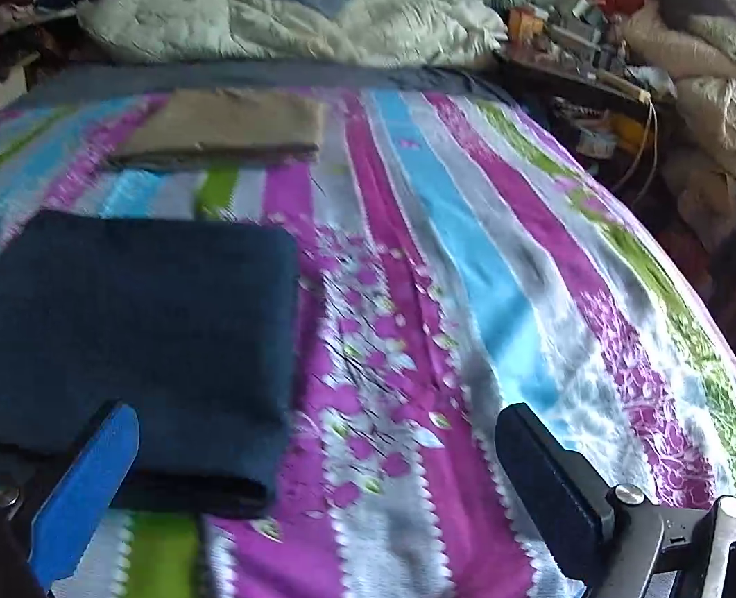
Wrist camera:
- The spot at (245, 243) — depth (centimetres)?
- Approximately 32.1 centimetres.
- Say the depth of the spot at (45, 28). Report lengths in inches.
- Approximately 34.5 inches.
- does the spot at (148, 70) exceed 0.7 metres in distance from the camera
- Yes.
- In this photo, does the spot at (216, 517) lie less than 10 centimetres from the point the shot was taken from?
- No.
